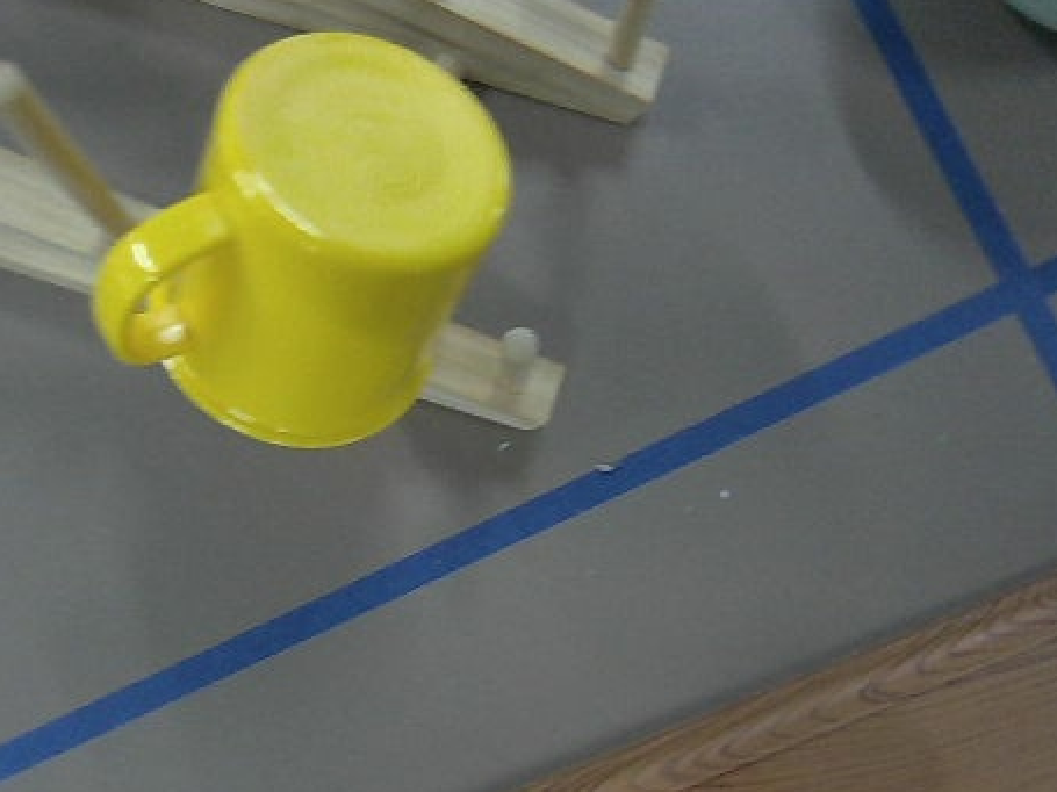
open gripper how much for the yellow cup at column 293, row 291 in millimetres? Just the number. Answer: 62
What is the longest dimension of the yellow cup at column 293, row 291 in millimetres? Just the number. Answer: 96
